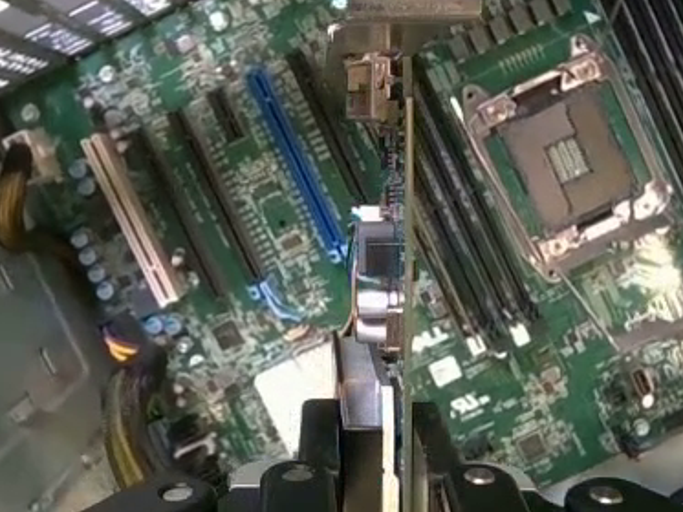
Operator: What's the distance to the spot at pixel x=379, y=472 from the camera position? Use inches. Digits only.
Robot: 5.3
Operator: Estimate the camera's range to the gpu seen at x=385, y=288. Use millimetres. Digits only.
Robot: 146
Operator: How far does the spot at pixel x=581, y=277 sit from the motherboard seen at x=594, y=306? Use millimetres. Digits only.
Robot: 15
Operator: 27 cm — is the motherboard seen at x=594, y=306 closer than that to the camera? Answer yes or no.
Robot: No.
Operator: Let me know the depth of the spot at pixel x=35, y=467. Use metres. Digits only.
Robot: 0.255
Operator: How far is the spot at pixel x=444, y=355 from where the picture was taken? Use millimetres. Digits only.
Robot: 352
